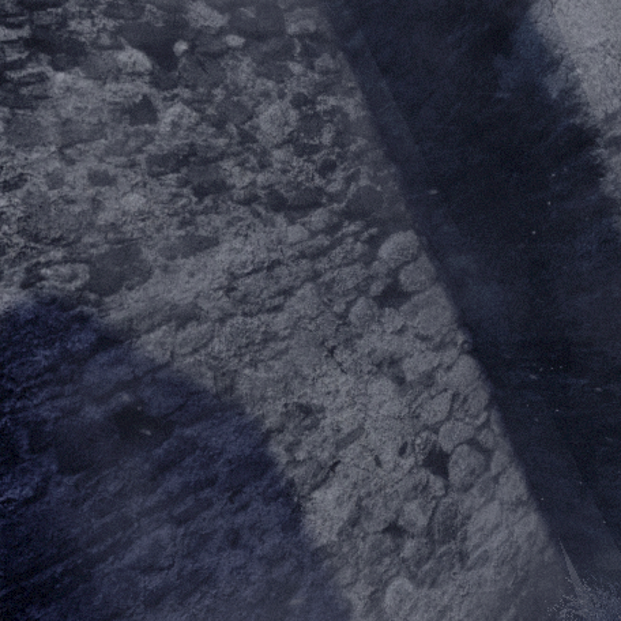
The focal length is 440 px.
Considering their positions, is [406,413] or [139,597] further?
[406,413]

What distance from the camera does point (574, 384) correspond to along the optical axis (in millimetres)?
2558

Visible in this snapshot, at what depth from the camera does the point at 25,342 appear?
173 cm

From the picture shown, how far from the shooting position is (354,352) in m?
2.52

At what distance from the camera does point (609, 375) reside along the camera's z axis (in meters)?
2.39

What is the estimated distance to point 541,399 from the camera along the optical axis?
9.05 ft

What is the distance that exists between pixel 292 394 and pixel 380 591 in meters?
1.19

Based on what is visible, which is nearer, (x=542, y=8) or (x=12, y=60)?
(x=12, y=60)

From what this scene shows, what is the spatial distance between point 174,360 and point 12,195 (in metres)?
0.98

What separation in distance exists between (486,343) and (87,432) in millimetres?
2412

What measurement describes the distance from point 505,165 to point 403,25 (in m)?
0.99

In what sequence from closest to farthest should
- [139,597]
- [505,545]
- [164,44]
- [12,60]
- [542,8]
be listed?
1. [139,597]
2. [12,60]
3. [542,8]
4. [164,44]
5. [505,545]

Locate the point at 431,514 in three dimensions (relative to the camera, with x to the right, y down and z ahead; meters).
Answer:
(0.71, 1.22, 2.55)

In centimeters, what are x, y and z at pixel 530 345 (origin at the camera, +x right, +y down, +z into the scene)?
(130, 22, 268)

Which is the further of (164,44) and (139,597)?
(164,44)

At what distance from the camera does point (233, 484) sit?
2024 mm

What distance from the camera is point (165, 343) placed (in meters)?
2.01

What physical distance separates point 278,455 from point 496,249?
1.71 meters

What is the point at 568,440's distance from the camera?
8.89 feet

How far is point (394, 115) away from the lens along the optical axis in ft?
9.40

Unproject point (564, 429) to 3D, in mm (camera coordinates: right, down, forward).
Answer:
(1534, 736, 2707)

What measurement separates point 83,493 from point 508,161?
260cm

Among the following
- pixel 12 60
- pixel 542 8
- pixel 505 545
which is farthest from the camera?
pixel 505 545
